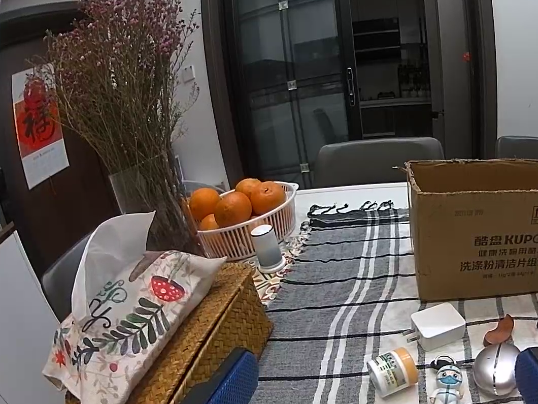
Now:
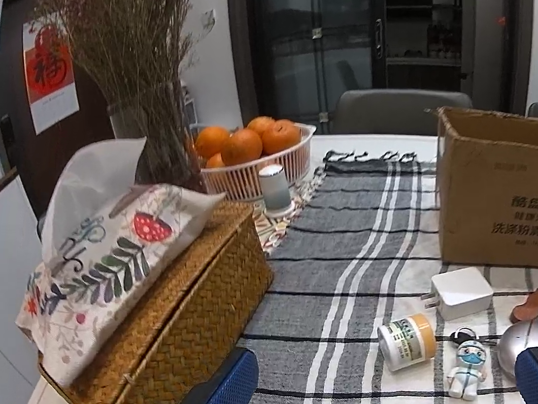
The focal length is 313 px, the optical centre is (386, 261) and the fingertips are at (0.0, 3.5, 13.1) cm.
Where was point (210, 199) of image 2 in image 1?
[214, 263]
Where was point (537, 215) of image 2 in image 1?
[499, 250]
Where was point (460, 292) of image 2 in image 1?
[436, 325]
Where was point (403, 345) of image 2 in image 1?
[389, 374]
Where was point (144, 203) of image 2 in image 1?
[158, 268]
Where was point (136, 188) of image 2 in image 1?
[148, 254]
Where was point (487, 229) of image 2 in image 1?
[456, 269]
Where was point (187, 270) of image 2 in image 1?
[201, 324]
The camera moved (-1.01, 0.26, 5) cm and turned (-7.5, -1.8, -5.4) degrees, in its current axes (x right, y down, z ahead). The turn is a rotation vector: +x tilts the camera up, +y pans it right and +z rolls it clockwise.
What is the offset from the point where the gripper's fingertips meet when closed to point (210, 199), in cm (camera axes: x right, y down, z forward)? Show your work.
Match in image 1: (214, 263)
Lens distortion: too large to triangulate
Depth ≈ 24.8 cm
Right of the camera ≈ -16.0 cm
Down from the camera ≈ -5.6 cm
Offset = (right, down, depth) - fingertips = (-16.0, -5.6, 24.8) - (0.0, 3.5, 13.1) = (-16.0, -9.1, 11.7) cm
Would the fingertips close on that exact spot? no
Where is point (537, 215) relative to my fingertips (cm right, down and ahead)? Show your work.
Match in image 1: (499, 250)
Lens distortion: too large to triangulate
Depth ≈ 30.2 cm
Right of the camera ≈ 16.0 cm
Down from the camera ≈ -4.9 cm
Offset = (right, down, depth) - fingertips = (16.0, -4.9, 30.2) - (0.0, 3.5, 13.1) = (16.0, -8.4, 17.1) cm
Would the fingertips close on that exact spot? no
